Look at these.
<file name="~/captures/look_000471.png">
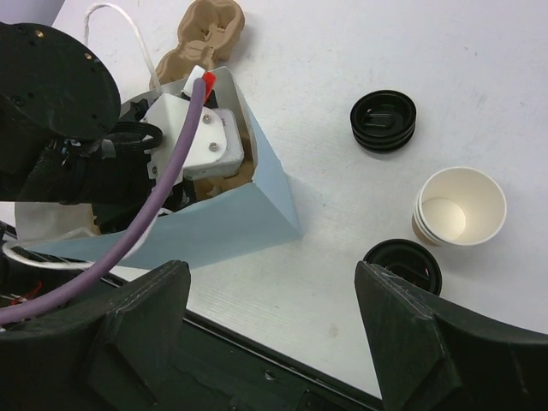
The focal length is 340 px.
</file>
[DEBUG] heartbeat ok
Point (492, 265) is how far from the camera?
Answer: Somewhere near 445 mm.
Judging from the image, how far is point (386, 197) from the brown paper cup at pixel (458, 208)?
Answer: Estimated: 96 mm.
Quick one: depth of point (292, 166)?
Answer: Maybe 538 mm.
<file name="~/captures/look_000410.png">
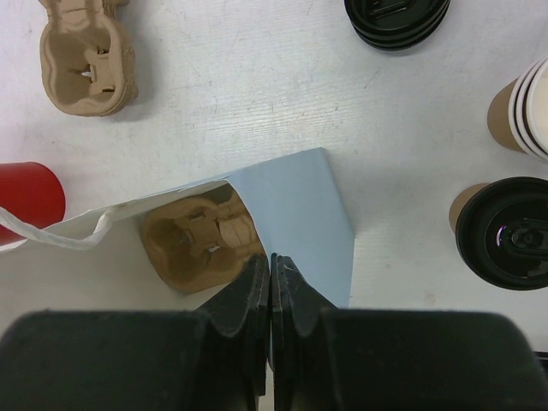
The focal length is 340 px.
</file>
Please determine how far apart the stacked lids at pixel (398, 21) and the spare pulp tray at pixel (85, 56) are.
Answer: Close to 355 mm.
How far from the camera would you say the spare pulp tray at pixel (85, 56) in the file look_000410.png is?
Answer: Maybe 404 mm.
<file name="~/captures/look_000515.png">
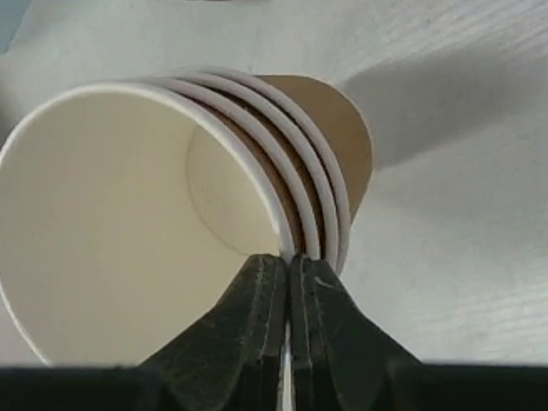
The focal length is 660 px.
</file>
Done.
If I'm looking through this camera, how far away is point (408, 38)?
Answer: That's 282 mm.
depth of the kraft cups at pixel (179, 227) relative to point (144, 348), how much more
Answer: Close to 35 mm.
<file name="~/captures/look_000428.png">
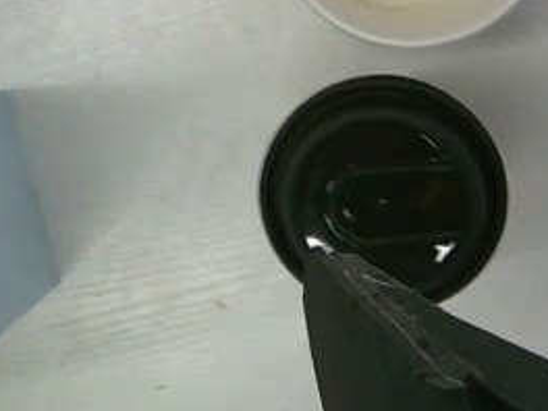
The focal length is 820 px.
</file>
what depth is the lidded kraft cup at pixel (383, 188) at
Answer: Looks like 301 mm.
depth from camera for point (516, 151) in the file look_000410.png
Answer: That's 325 mm.
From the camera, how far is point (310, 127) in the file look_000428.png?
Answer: Point (310, 127) in the file look_000428.png sits about 302 mm away.
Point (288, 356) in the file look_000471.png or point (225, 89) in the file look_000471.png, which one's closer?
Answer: Should be point (225, 89) in the file look_000471.png.
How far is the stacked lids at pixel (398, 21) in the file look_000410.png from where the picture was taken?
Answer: I'd estimate 300 mm.
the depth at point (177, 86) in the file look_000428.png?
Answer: The camera is 403 mm from point (177, 86) in the file look_000428.png.
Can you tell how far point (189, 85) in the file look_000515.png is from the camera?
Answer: About 161 mm.
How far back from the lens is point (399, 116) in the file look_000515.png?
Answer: I'd say 292 mm.
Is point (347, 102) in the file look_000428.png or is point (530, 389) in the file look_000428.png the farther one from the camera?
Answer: point (347, 102) in the file look_000428.png
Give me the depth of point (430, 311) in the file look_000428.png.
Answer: Roughly 110 mm.
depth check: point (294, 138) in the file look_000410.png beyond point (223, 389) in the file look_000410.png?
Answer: Yes
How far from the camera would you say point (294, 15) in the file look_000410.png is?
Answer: That's 357 mm.
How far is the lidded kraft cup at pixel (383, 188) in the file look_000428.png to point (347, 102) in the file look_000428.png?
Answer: 33 mm or so.
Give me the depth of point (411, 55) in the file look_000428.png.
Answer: The depth is 389 mm.
